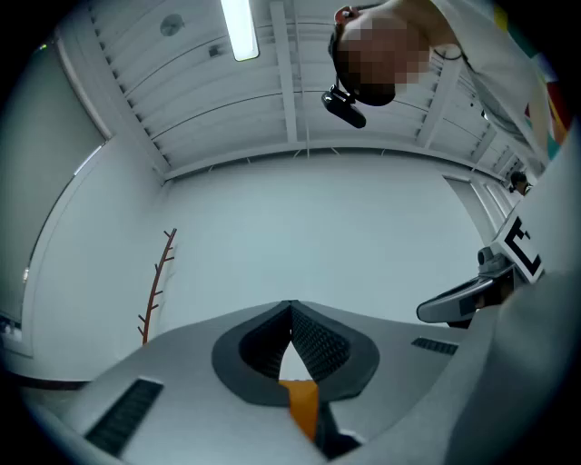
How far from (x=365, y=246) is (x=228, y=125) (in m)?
1.880

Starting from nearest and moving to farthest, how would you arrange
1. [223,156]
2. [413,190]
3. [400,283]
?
[400,283] → [413,190] → [223,156]

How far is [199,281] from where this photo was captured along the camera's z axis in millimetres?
911

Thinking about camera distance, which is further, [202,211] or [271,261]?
[202,211]

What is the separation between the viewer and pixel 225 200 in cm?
129.8

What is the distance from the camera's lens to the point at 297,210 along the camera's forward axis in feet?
3.751

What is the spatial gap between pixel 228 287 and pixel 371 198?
1.400 metres

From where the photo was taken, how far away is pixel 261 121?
1278 mm

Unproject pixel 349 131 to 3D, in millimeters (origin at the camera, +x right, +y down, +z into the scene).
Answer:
(721, -1227, 1352)

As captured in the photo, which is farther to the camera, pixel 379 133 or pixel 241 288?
pixel 379 133

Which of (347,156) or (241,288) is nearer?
(241,288)

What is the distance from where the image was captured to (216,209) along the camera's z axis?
1.253 m

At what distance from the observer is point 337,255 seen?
36.08 inches

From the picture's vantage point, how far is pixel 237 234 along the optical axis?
1.086 metres

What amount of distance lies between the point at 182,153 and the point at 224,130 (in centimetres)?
73.1

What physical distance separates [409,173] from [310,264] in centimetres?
167.1

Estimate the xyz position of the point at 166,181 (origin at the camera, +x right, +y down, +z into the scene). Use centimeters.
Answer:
(-189.7, -79.3, 160.3)

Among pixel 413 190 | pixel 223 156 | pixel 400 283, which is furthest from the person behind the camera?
pixel 223 156

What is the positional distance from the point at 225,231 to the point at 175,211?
2.833 feet

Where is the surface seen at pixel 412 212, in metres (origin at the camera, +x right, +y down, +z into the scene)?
(1.138, -0.192, 1.016)

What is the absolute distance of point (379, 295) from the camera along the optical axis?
750mm

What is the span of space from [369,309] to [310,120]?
1.846 metres

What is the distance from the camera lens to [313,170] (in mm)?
1384
